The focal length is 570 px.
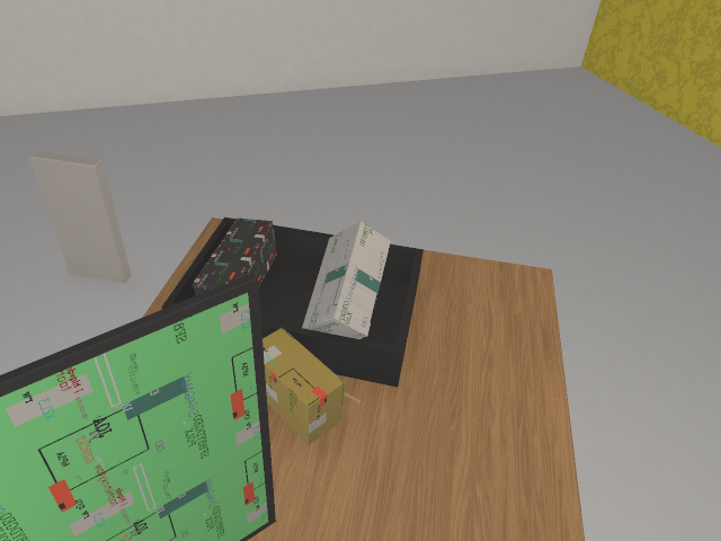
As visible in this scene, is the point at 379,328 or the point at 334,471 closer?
the point at 334,471

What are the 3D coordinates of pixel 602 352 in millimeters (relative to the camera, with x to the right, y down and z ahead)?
(851, 289, 2058)

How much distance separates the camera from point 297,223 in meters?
2.567

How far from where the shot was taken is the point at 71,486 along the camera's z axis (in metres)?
0.382

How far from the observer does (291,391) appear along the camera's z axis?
0.749m

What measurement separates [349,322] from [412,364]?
152mm

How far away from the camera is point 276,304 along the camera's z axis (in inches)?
39.15

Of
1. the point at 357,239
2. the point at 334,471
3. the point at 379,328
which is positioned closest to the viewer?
the point at 334,471

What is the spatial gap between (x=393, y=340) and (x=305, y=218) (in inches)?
68.00

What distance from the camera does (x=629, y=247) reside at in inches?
101.07

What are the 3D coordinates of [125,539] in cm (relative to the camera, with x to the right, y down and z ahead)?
(-19.2, 22.0, 45.3)

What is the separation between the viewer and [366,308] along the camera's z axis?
0.849 m

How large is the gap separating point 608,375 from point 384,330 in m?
1.313

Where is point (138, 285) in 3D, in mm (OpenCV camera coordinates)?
(-874, 60, 2178)

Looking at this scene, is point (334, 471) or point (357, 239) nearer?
point (334, 471)

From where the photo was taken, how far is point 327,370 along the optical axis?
779mm

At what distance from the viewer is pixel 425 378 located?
0.891 m

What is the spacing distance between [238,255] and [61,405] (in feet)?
1.996

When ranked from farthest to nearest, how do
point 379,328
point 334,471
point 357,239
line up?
point 379,328 > point 357,239 > point 334,471

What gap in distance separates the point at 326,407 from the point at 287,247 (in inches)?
15.46

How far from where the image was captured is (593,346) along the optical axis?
2076 mm

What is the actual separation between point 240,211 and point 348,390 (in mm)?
1896
